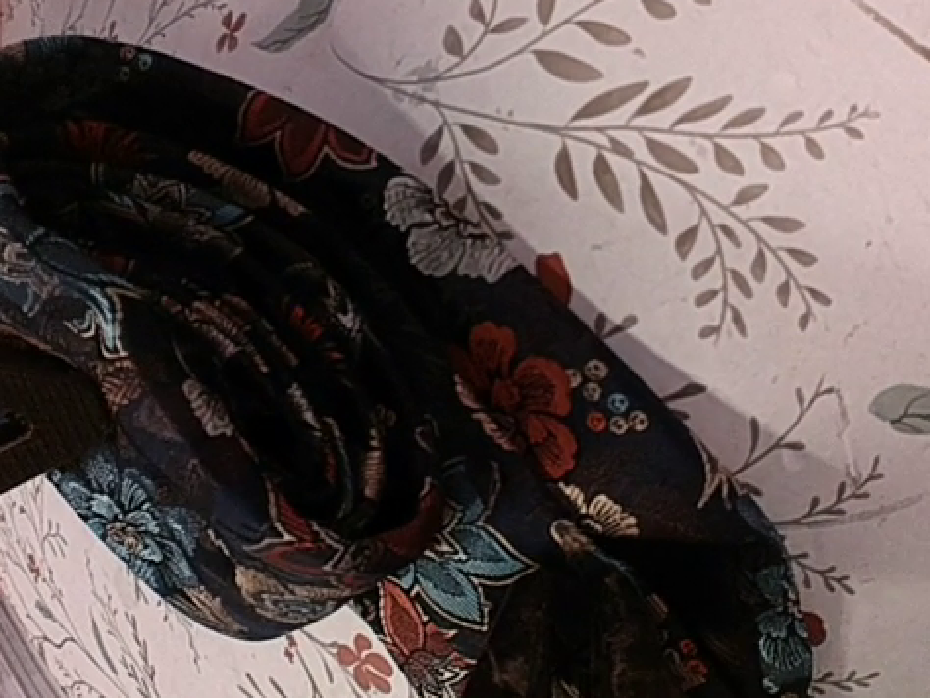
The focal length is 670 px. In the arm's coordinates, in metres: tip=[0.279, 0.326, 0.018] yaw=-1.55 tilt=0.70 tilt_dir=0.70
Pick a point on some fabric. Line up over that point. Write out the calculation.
Fabric: pixel (367, 418)
Going straight down, the gripper lands at: (588, 579)
Offset right in the image: about -0.027 m
Offset up in the image: about 0.029 m
Image right, in the arm's axes = (cos(yaw), sin(yaw)) = (cos(-1.55), sin(-1.55)) = (0.021, -1.000)
Image up, in the arm's axes = (-sin(yaw), cos(yaw)) = (1.000, 0.021)
Move = offset right * image right + offset up * image up = -0.027 * (0.021, -1.000) + 0.029 * (1.000, 0.021) = (0.028, 0.028) m
Goal = tip + move = (0.279, 0.326) + (0.028, 0.028) = (0.307, 0.354) m
Distance to move = sqrt(0.028^2 + 0.028^2) = 0.040 m
Lined up before moving (within 0.02 m)? 0.040 >= 0.02, so no
